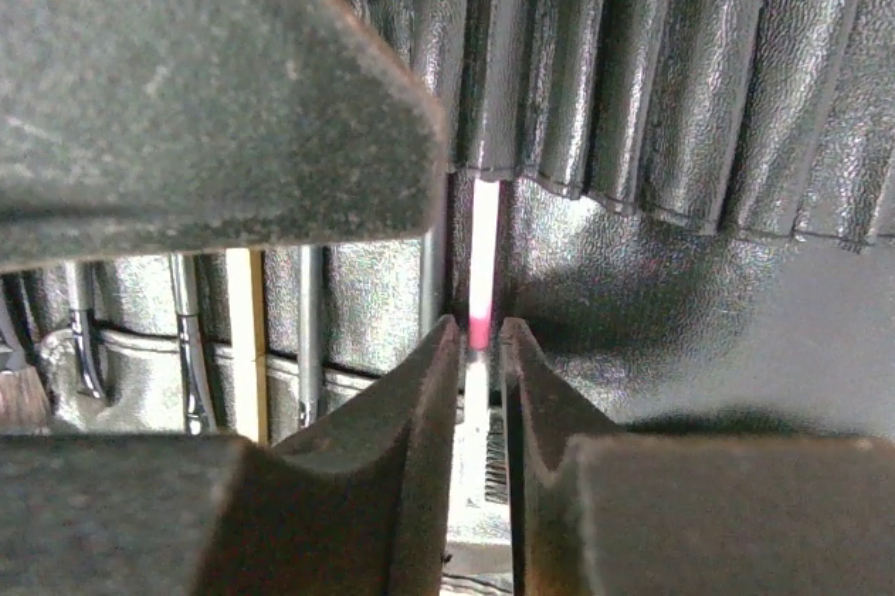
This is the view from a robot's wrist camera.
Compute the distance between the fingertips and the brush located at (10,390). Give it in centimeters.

15cm

